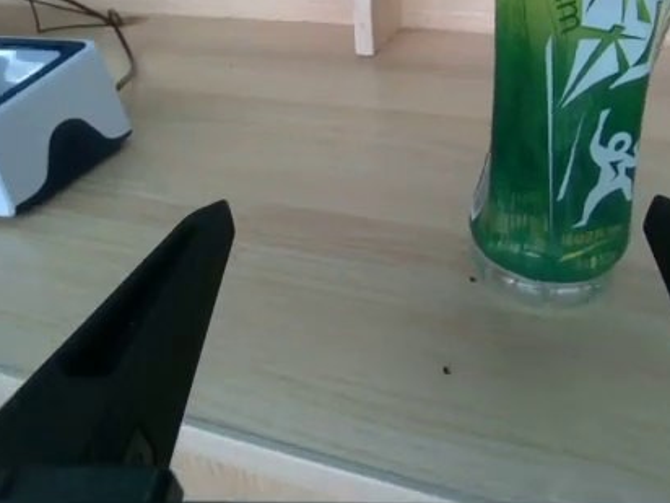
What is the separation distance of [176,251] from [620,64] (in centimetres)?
13.9

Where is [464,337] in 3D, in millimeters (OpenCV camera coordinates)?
(54, 36, 219)

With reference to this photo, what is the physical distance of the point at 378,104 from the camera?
40.8 centimetres

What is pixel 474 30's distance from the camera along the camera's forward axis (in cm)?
53.1

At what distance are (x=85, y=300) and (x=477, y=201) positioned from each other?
0.606 feet

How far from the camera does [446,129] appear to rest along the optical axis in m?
0.364

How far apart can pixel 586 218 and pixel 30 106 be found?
293mm

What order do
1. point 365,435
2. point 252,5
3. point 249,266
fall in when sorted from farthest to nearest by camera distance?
1. point 252,5
2. point 249,266
3. point 365,435

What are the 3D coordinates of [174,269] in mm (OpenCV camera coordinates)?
(-28, 3, 99)

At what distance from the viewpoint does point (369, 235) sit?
0.279 metres

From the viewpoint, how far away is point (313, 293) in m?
0.251

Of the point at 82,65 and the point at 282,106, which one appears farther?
the point at 282,106

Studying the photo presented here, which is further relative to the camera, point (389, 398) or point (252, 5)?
point (252, 5)

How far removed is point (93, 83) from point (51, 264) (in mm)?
129

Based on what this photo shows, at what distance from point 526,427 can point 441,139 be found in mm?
217

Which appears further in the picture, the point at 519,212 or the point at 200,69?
the point at 200,69

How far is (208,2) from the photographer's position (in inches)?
26.06

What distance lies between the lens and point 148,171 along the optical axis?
0.357 metres

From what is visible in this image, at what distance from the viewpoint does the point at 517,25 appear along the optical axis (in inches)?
6.38

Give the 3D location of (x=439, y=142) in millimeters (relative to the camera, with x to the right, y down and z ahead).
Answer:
(70, -73, 350)

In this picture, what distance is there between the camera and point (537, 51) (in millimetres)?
160

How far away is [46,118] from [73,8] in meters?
0.496

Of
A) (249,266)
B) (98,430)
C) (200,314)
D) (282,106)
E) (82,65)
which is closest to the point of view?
(98,430)
